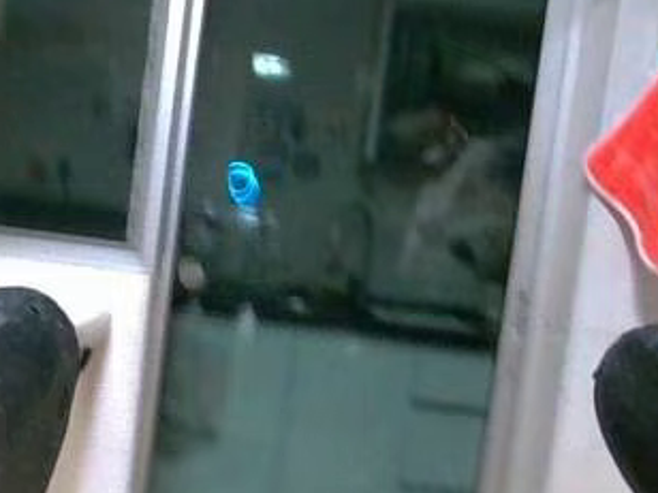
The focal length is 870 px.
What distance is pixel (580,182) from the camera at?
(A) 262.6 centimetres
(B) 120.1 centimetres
B
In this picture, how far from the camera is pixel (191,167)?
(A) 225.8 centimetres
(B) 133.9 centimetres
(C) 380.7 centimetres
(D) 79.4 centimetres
B
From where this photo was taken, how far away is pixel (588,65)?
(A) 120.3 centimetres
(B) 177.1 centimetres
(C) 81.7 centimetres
A
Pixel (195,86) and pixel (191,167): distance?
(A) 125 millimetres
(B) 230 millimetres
A
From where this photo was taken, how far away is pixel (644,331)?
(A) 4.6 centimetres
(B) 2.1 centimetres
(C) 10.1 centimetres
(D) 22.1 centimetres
C
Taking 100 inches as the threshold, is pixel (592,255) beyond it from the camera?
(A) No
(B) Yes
A
